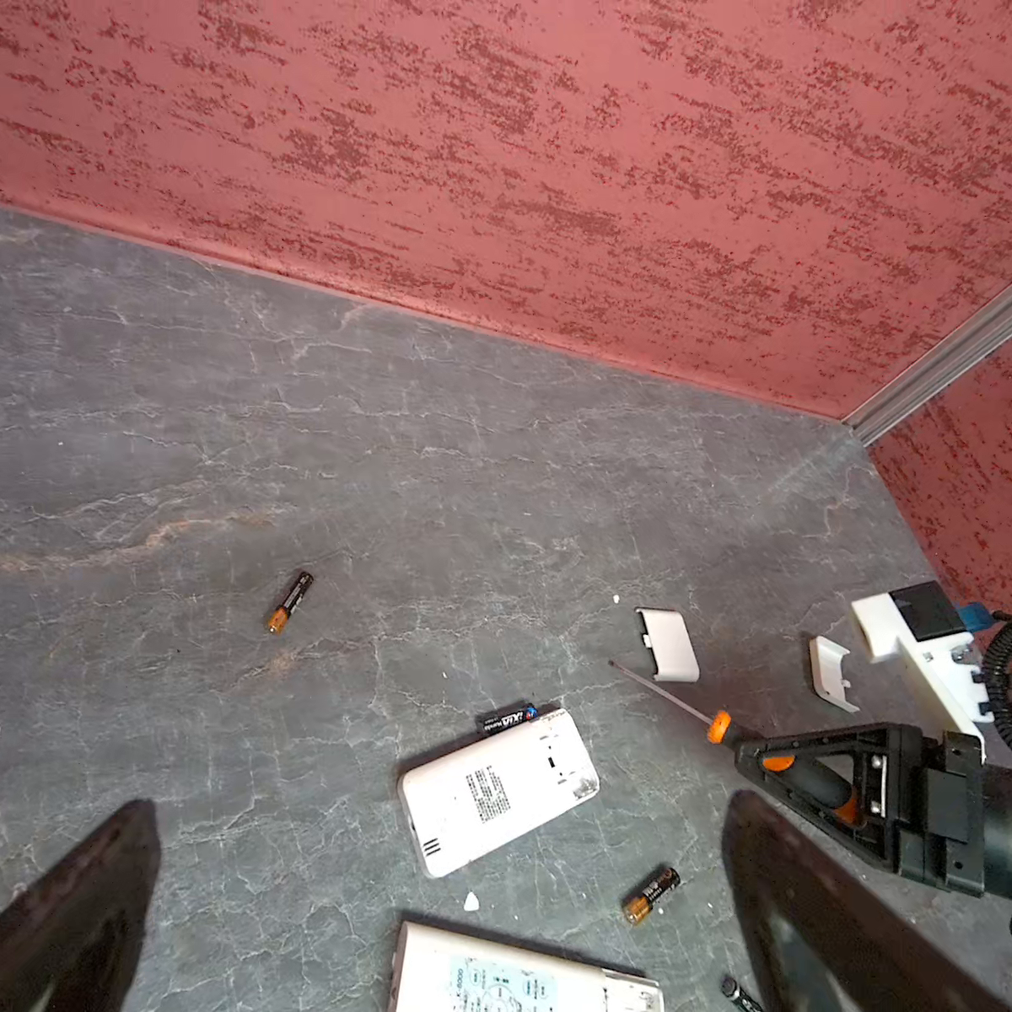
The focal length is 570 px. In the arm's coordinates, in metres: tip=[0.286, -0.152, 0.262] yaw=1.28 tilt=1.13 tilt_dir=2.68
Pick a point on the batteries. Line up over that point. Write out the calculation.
Batteries: pixel (289, 601)
Spot straight below the gripper: (267, 918)
Offset right in the image ~ -0.013 m (measured parallel to the ground, though from here the point appears right of the landing spot)
Offset up in the image ~ 0.158 m
Image right, in the arm's axes = (cos(yaw), sin(yaw)) = (cos(1.28), sin(1.28)) = (0.287, 0.958)
Image up, in the arm's axes = (-sin(yaw), cos(yaw)) = (-0.958, 0.287)
Move = offset right * image right + offset up * image up = -0.013 * (0.287, 0.958) + 0.158 * (-0.958, 0.287) = (-0.155, 0.033) m
Target = tip + move = (0.286, -0.152) + (-0.155, 0.033) = (0.131, -0.119) m
Distance to move = sqrt((-0.155)**2 + 0.033**2) = 0.158 m
Lined up before the move (within 0.02 m)? 0.158 >= 0.02, so no
